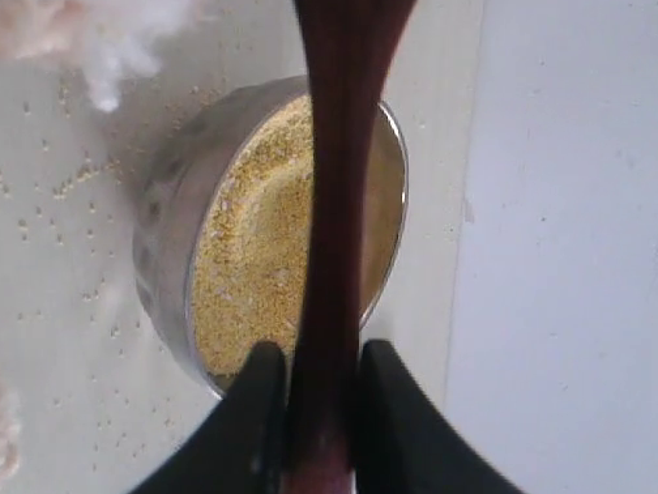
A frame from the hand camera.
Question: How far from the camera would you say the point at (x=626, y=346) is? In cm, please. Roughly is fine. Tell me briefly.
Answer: Depth: 48 cm.

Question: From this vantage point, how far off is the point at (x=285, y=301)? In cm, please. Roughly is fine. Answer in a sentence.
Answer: The camera is 30 cm from the point at (x=285, y=301).

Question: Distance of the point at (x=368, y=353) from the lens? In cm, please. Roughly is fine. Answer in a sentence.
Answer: Its depth is about 11 cm.

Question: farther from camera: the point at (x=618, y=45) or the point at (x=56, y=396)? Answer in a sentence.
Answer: The point at (x=618, y=45) sits farther back.

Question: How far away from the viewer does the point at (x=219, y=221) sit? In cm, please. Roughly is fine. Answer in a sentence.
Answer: The camera is 25 cm from the point at (x=219, y=221).

